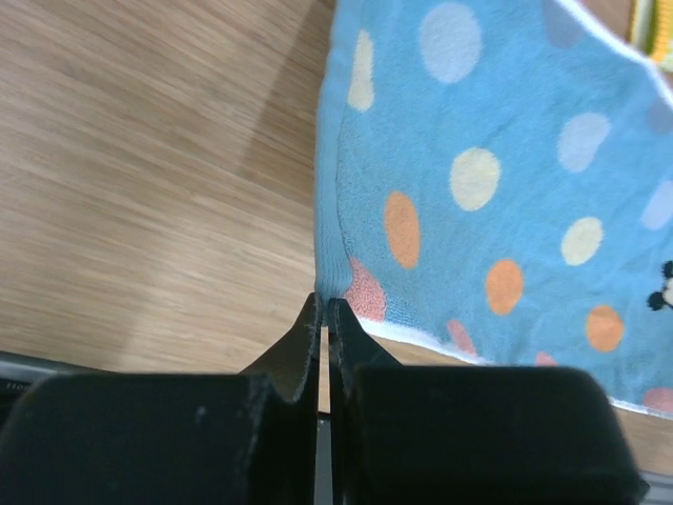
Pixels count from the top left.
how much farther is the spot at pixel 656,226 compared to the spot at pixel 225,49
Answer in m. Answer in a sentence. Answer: It's 0.140 metres farther away.
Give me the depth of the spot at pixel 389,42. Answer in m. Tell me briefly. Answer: Looks like 0.232 metres.
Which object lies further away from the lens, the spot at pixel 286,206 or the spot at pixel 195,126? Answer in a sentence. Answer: That's the spot at pixel 286,206.
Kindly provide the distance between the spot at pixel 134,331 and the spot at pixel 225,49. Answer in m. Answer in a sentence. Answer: The distance is about 0.167 metres.
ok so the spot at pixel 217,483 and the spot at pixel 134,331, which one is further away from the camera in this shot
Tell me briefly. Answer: Farther: the spot at pixel 134,331
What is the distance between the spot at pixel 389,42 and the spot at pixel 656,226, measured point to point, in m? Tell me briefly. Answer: approx 0.288 metres
